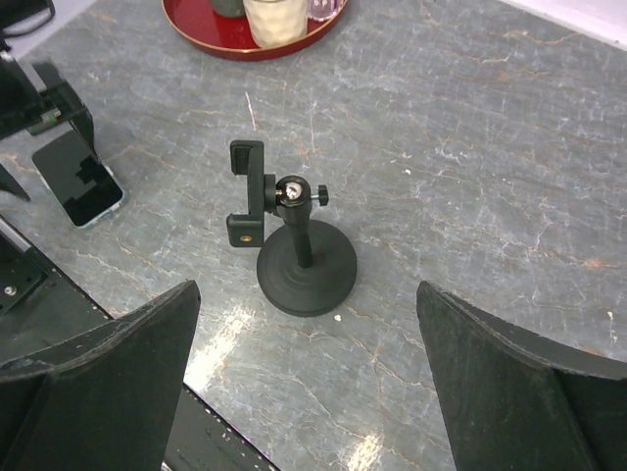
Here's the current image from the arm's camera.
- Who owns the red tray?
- Can't tell from the photo.
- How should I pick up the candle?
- Keep it upright and grip its sides gently.
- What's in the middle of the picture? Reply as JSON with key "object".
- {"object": "black phone stand"}
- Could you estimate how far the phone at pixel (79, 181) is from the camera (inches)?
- 19.2 in.
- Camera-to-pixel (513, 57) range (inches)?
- 21.4 in.
